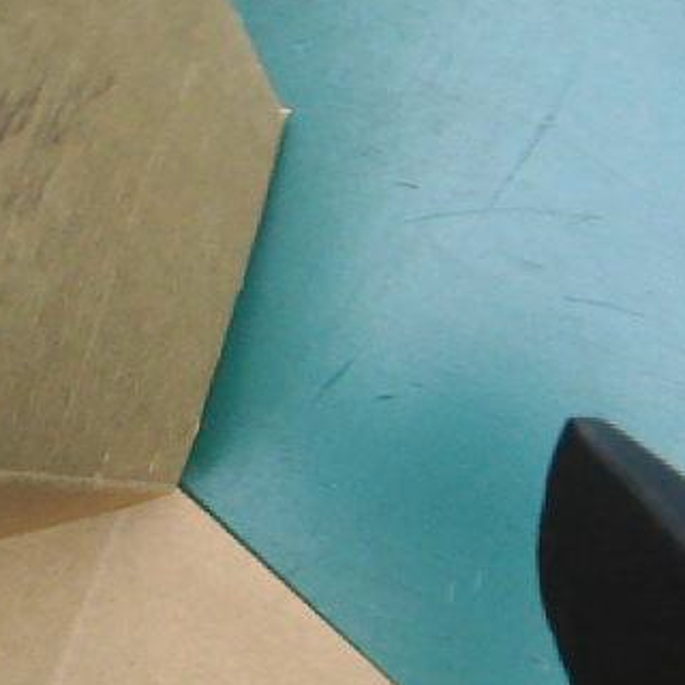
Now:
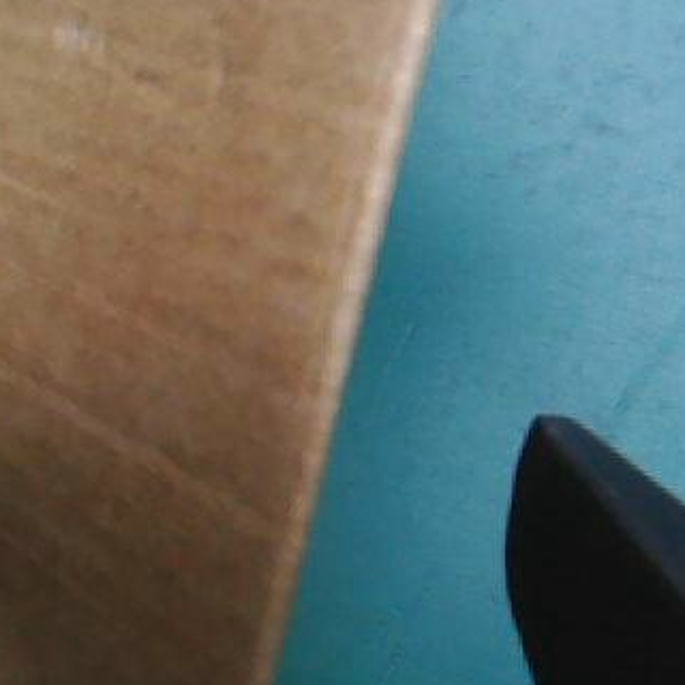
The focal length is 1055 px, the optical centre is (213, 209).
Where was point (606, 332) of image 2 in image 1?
out of view
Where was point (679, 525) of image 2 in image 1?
on the gripper
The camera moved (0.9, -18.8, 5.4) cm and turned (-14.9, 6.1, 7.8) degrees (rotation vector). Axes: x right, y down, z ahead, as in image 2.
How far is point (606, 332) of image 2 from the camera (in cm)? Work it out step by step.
In image 1: out of view, so can't triangulate
Depth ≈ 19.8 cm
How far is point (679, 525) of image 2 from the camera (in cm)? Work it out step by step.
In image 1: it moves with the camera, so can't triangulate
Depth ≈ 9.4 cm
